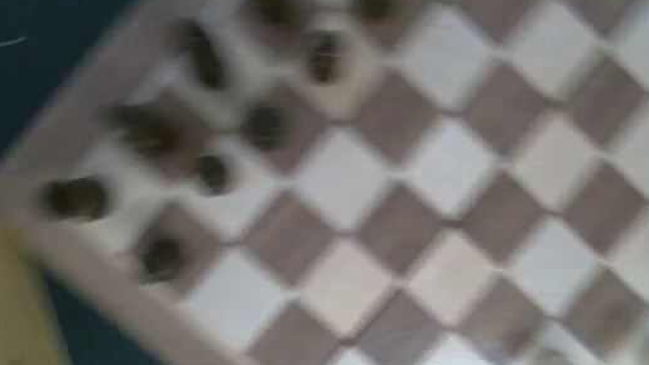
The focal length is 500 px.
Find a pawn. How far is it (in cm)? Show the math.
Location: (80, 197)
Edges: (75, 179), (75, 219)
Span in pixels = 219 - 179 = 40 px
Real span ≈ 1.3 cm
Distance = focal length · real span / span in pixels = 500 · 1.3 / 40 = 16.2 cm
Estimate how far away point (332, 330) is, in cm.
19.3
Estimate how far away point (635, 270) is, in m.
0.199
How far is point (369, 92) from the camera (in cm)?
18.8
